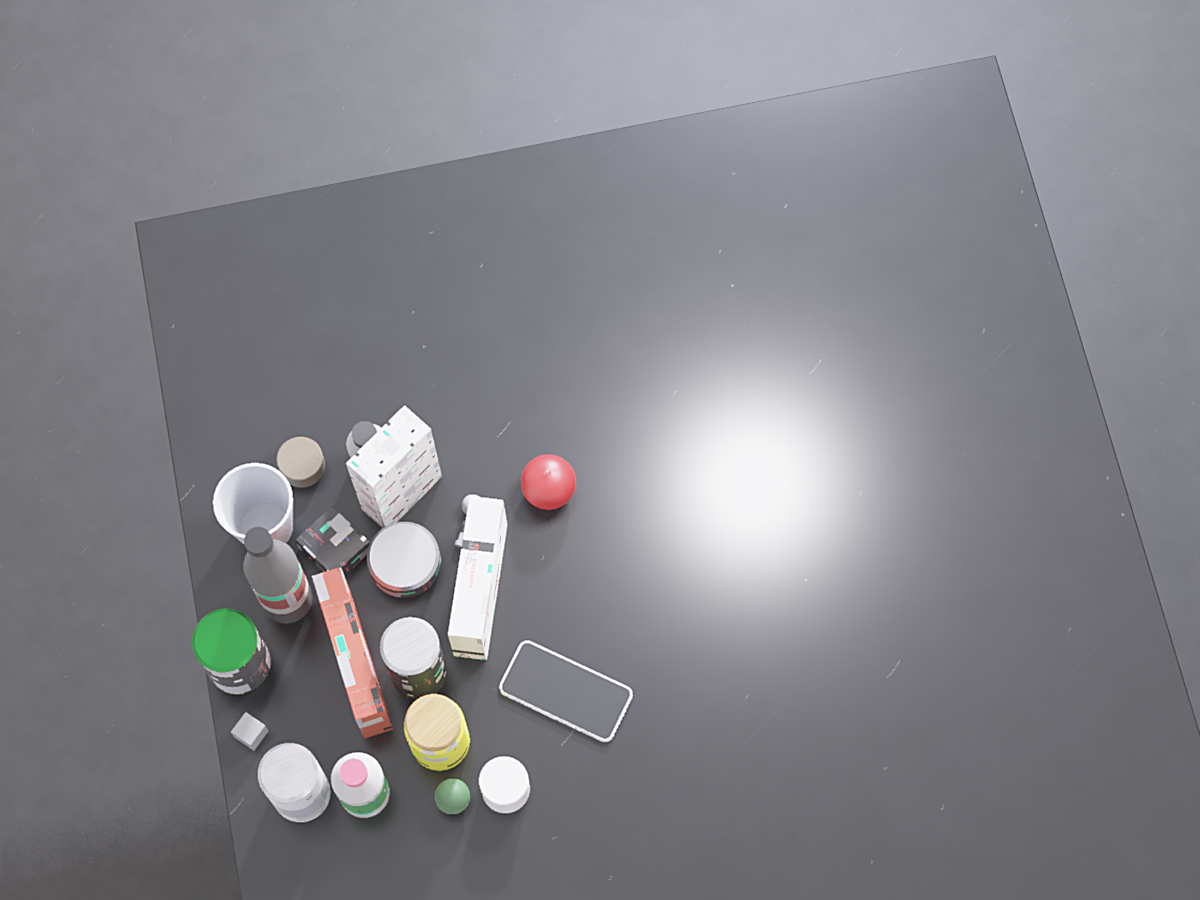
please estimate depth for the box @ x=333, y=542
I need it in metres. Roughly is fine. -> 2.8 m
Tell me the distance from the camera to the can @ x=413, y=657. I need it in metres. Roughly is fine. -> 2.6 m
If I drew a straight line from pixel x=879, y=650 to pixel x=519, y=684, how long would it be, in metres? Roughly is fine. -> 0.4 m
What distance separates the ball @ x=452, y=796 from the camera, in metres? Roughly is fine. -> 2.7 m
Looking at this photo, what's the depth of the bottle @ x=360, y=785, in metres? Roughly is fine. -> 2.6 m
